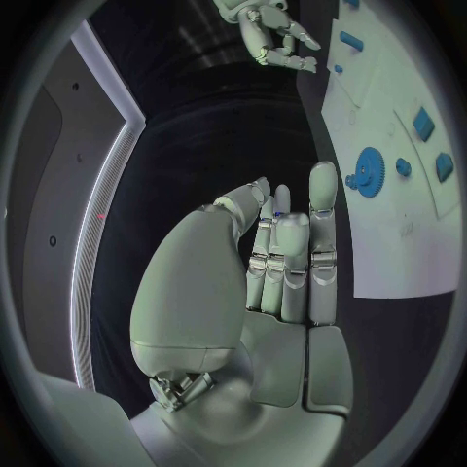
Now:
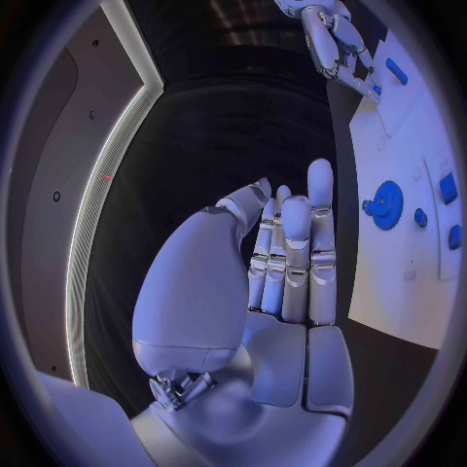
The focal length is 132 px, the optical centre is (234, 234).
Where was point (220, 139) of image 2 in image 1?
[205, 160]
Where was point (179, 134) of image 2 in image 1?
[165, 163]
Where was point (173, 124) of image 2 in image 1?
[159, 154]
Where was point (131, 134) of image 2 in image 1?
[120, 171]
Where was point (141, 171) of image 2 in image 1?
[133, 205]
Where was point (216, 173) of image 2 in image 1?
[205, 193]
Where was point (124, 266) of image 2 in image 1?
[126, 301]
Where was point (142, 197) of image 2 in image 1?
[137, 230]
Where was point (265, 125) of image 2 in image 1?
[245, 138]
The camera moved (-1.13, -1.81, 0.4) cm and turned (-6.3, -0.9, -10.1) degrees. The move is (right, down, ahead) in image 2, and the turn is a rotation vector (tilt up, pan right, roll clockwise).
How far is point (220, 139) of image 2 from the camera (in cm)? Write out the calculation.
Same point in image 1: (205, 160)
Lens distortion: too large to triangulate
Depth by eye ~ 65.8 cm
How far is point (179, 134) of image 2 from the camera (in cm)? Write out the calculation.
Same point in image 1: (165, 163)
Lens distortion: too large to triangulate
Depth by eye ~ 73.2 cm
